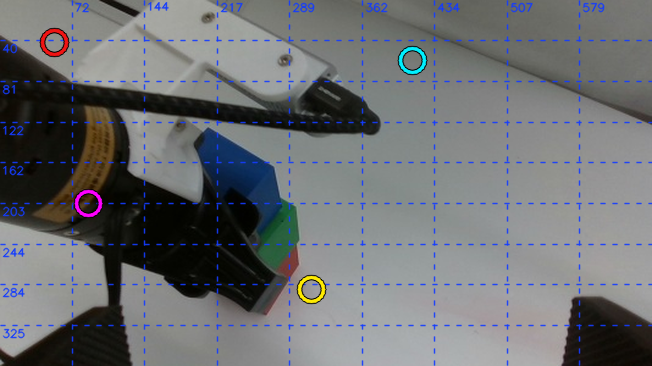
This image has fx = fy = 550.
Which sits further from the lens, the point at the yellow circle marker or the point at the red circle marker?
The point at the red circle marker.
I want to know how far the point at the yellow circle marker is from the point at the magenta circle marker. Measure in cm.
Approximately 27.1cm.
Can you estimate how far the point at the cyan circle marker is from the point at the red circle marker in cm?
Approximately 37.6cm.
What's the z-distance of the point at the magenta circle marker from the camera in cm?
Approximately 20.2cm.
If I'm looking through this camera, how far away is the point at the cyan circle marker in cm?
Approximately 58.8cm.
